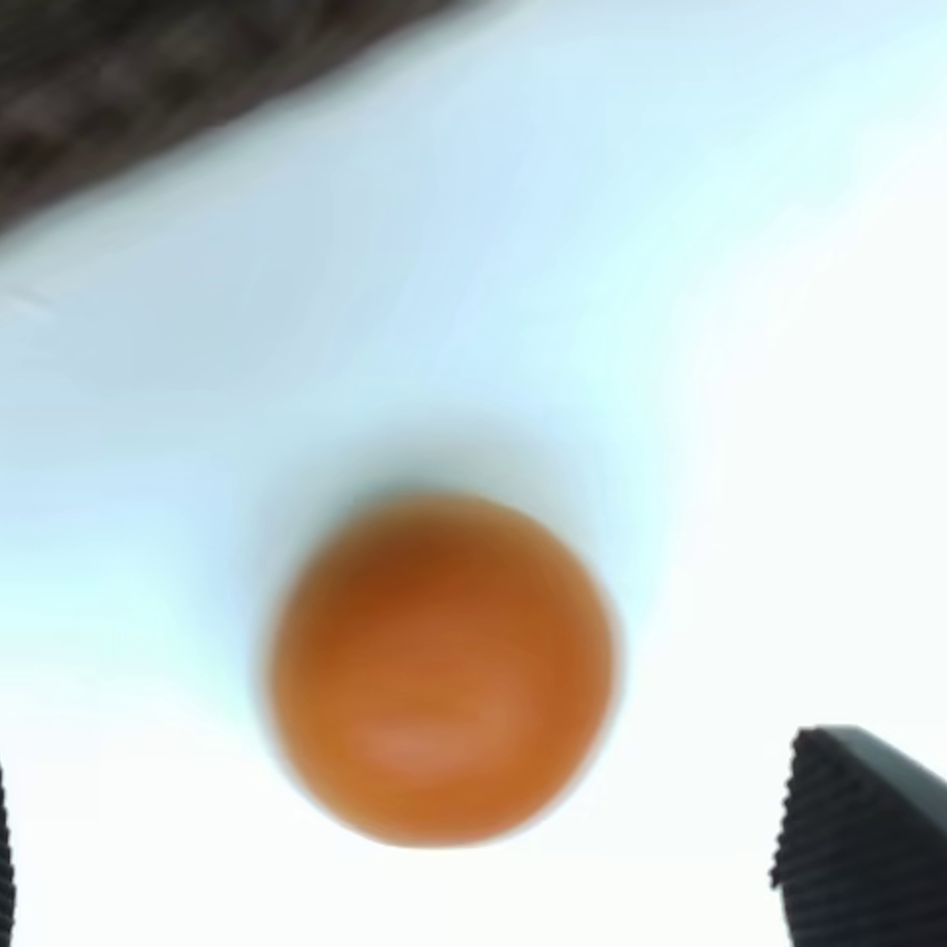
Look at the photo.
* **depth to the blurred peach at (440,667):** 8.6 inches
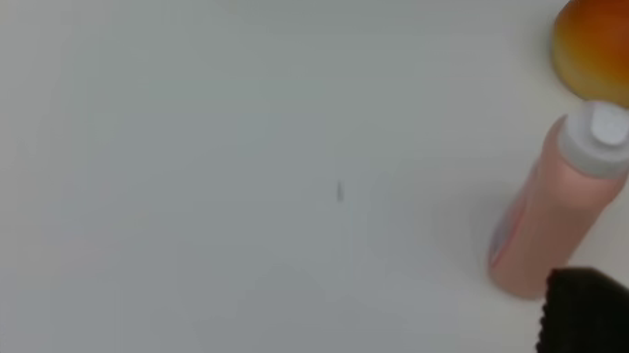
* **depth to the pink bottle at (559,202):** 12.4 inches
